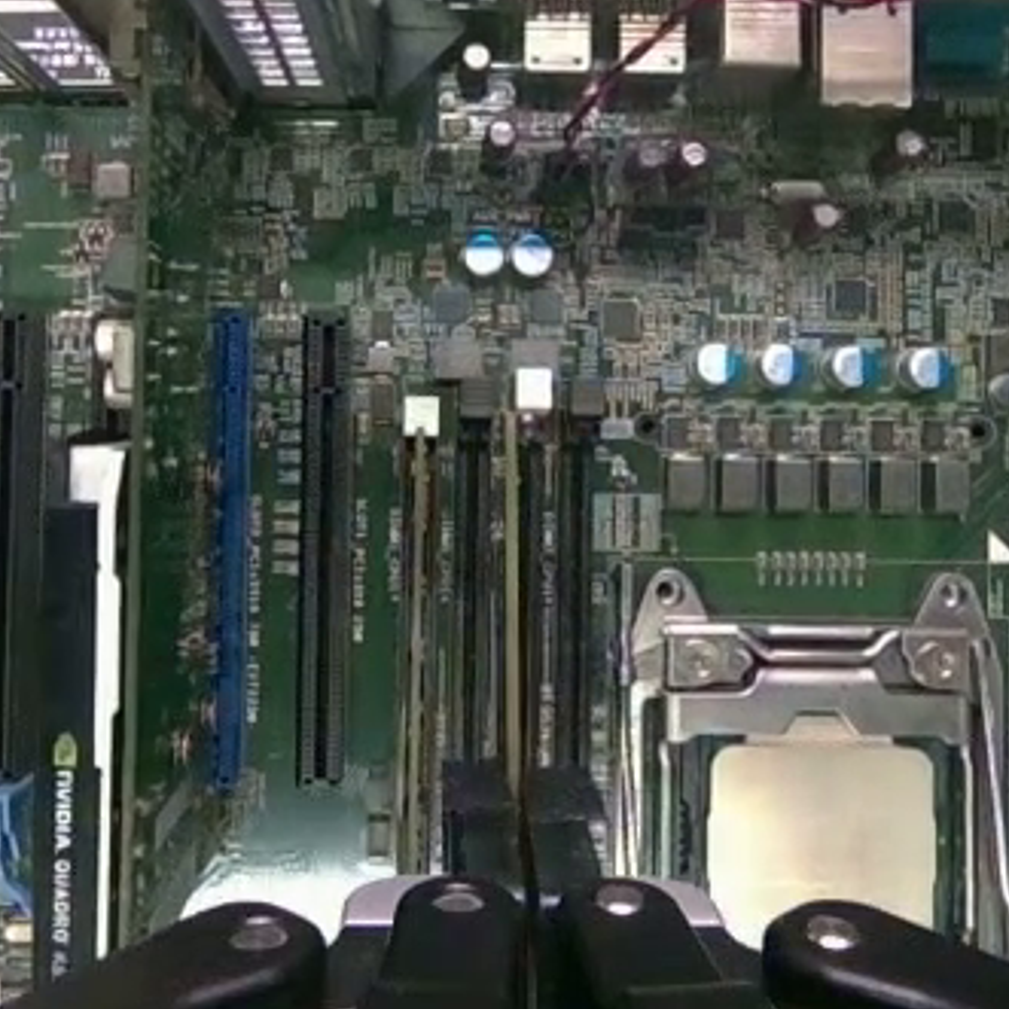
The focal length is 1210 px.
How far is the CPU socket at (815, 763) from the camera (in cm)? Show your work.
True size: about 7.6 cm
Edge pixels: (623, 761), (1007, 765)
Size in the image = sqrt((1007 - 623)^2 + (765 - 761)^2) = 384 px
Distance from the camera = focal length * true size / size in the image = 1210 * 7.6 / 384 = 23.9 cm
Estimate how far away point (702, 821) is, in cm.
23.0
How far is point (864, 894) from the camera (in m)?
0.227
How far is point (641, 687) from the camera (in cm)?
23.4
